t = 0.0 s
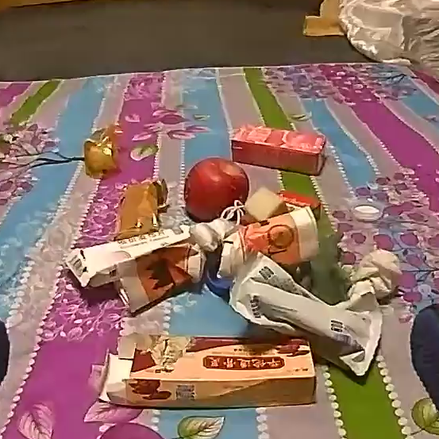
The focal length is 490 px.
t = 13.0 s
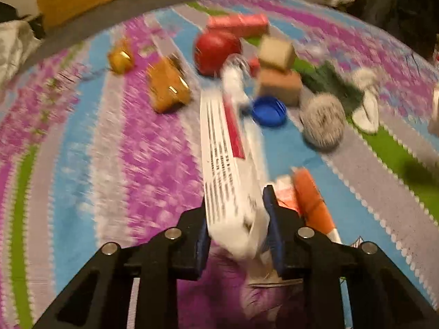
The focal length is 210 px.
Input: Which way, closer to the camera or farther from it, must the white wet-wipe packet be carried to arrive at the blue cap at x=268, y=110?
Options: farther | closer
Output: farther
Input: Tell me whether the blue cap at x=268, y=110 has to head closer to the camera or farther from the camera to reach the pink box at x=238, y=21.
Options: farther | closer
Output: farther
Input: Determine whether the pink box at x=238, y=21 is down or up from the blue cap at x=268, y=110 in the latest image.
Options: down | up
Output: up
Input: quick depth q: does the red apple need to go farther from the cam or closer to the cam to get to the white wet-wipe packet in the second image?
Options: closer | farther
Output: closer
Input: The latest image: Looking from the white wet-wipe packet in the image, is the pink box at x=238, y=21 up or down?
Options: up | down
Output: up
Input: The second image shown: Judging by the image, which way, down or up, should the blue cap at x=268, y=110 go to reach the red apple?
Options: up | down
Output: up
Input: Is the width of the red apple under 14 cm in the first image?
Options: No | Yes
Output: Yes
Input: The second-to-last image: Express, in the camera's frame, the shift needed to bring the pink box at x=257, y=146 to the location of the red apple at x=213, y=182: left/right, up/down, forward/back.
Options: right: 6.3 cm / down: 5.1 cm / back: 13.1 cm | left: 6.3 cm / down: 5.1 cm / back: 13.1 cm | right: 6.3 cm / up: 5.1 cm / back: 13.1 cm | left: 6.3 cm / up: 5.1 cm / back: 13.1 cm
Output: left: 6.3 cm / down: 5.1 cm / back: 13.1 cm
